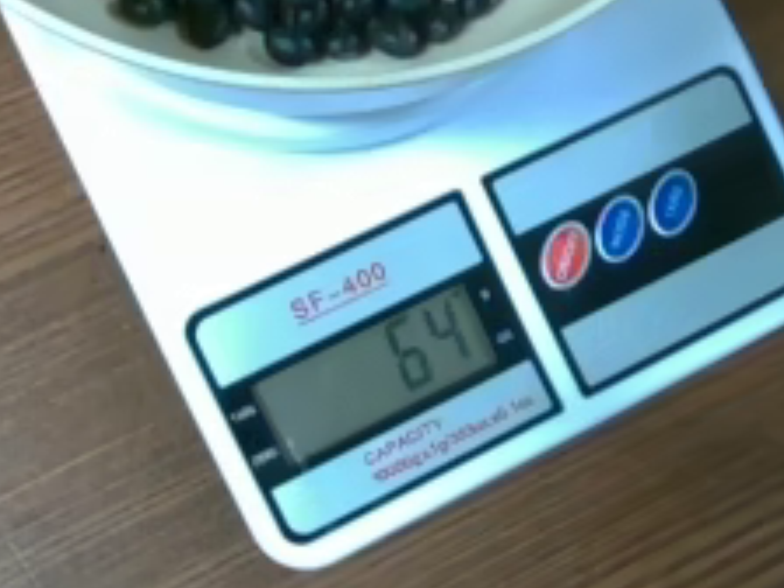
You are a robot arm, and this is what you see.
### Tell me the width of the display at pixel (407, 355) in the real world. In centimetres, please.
1.9 cm

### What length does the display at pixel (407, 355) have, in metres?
It's about 0.050 m long.

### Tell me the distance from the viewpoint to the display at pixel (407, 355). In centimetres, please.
Approximately 25.3 cm.

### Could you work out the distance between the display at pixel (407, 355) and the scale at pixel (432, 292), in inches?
The distance is about 0.6 in.

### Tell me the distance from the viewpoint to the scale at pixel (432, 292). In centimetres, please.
About 25.5 cm from the camera.

